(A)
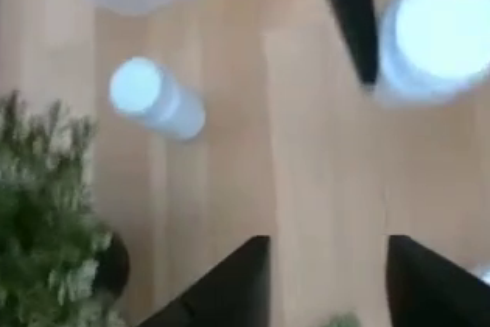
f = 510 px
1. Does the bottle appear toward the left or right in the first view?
left
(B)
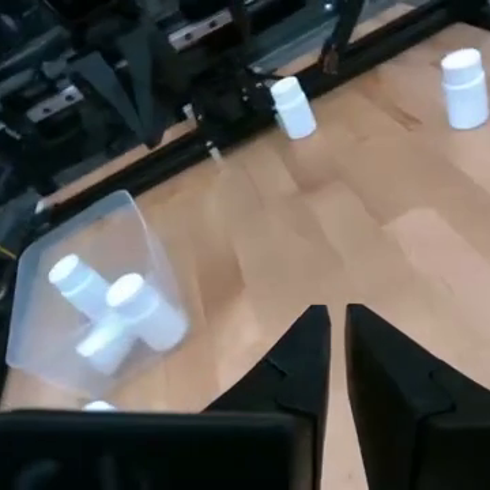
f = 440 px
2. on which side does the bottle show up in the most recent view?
right
